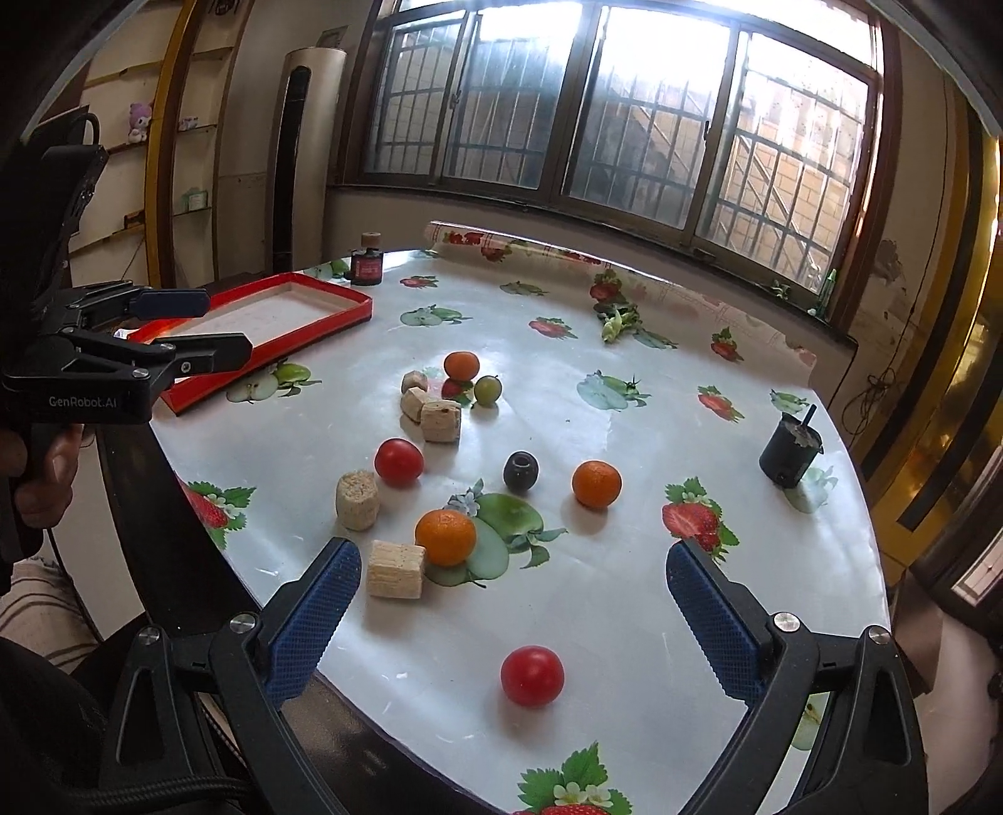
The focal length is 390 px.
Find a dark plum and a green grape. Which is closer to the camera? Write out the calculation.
Dark plum: pixel (521, 471), depth ≈ 26.7 cm
Green grape: pixel (488, 389), depth ≈ 35.4 cm
Depths: 26.7 < 35.4
Answer: dark plum
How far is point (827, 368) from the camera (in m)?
1.081
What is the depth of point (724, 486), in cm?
32.8
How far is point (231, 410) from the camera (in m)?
0.285
